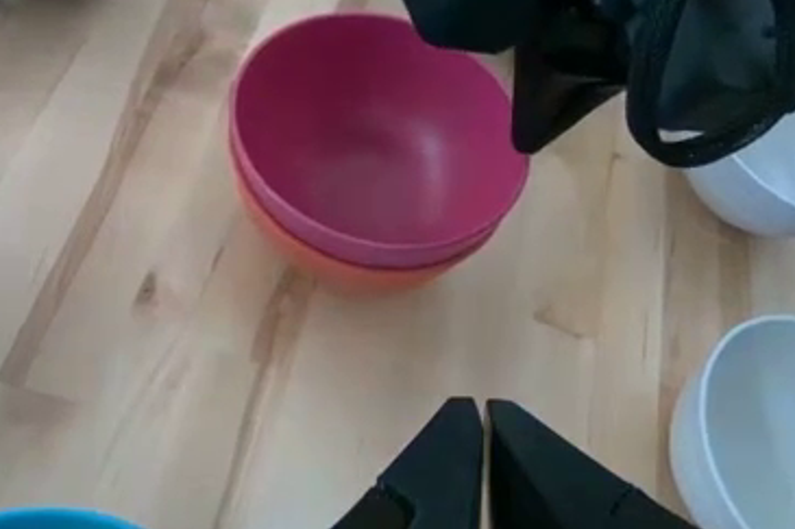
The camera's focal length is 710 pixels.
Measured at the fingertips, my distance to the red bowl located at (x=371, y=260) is 22.4 centimeters.
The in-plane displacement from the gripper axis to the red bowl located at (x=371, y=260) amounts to 3.3 centimeters left and 3.7 centimeters down.
